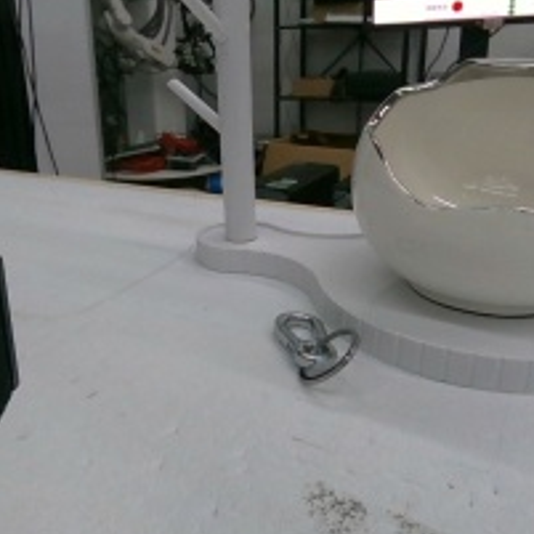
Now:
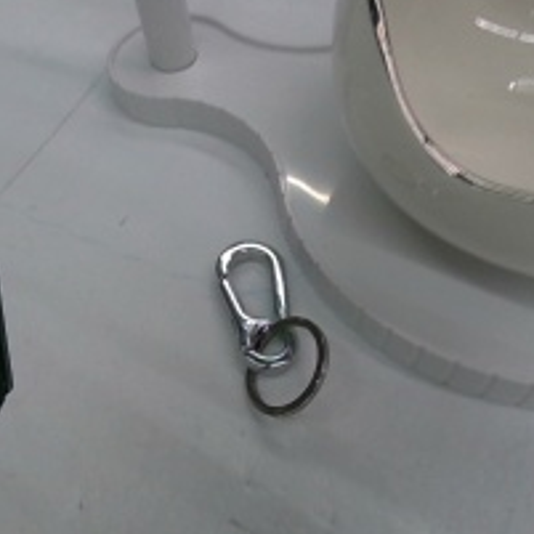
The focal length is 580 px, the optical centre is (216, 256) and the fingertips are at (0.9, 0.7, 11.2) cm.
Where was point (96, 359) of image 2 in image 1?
[187, 365]
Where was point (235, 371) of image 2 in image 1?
[291, 371]
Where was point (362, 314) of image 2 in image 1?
[380, 333]
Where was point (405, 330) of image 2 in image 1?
[411, 335]
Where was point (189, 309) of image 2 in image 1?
[255, 345]
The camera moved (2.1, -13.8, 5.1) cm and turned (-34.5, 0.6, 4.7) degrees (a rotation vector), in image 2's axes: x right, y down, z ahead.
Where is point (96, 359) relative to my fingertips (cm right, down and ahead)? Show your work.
In image 1: (187, 365)
Lens distortion: small
Without the rotation = (187, 365) rotated by (34.5, -0.6, -4.7) degrees = (173, 2)
Parallax in y = 2 - 359 = -357 px
Pixels from centre = 2 - 256 = -254 px
Depth = (focal length * move down - pixels from centre * move ahead) / parallax = (580 * (-13.8) - (-254) * 5.1) / (-357) = (-8004 - (-1295.4)) / (-357) = -6708.6 / (-357) = 18.8 cm
Right of the camera = (x - centre x) * depth / focal length = (96 - 216) * 18.8 / 580 = -3.9 cm
Down from the camera = (y - centre y) * depth / focal length = (359 - 256) * 18.8 / 580 = 3.3 cm
Offset = (right, down, depth) - fingertips = (-3.9, 3.3, 18.8) - (0.9, 0.7, 11.2) = (-4.8, 2.6, 7.6) cm
If I closed now, would that point be between the fingertips? no
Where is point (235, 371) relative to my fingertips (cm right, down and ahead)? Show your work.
In image 1: (291, 371)
Lens distortion: small
Without the rotation = (291, 371) rotated by (34.5, -0.6, -4.7) degrees = (284, 0)
Parallax in y = 0 - 371 = -371 px
Pixels from centre = 0 - 256 = -256 px
Depth = (focal length * move down - pixels from centre * move ahead) / parallax = (580 * (-13.8) - (-256) * 5.1) / (-371) = (-8004 - (-1305.6)) / (-371) = -6698.4 / (-371) = 18.1 cm
Right of the camera = (x - centre x) * depth / focal length = (235 - 216) * 18.1 / 580 = 0.6 cm
Down from the camera = (y - centre y) * depth / focal length = (371 - 256) * 18.1 / 580 = 3.6 cm
Offset = (right, down, depth) - fingertips = (0.6, 3.6, 18.1) - (0.9, 0.7, 11.2) = (-0.3, 2.9, 6.9) cm
If I closed now, would that point be between the fingertips? no
